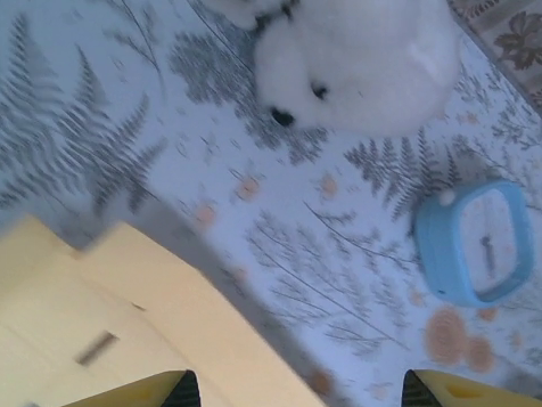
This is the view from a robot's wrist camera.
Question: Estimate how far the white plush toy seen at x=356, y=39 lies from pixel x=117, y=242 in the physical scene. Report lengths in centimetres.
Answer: Roughly 16.0 centimetres in a straight line.

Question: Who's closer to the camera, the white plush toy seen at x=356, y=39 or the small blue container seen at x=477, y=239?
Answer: The white plush toy.

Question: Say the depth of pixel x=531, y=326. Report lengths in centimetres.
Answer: Roughly 38.8 centimetres from the viewpoint.

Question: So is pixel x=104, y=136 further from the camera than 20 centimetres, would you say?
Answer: yes

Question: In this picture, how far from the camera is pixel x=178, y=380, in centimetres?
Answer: Around 8.7 centimetres.

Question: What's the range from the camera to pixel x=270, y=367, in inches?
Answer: The depth is 9.1 inches.

